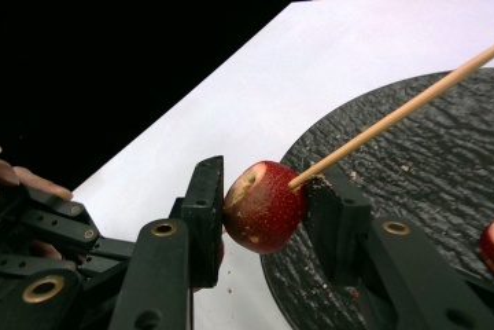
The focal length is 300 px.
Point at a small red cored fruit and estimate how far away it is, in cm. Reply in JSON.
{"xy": [264, 206], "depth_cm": 8.7}
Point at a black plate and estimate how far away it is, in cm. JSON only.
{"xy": [442, 173], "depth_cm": 17.8}
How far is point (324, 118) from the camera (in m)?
0.245
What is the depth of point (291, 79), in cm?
36.2
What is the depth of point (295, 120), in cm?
30.5
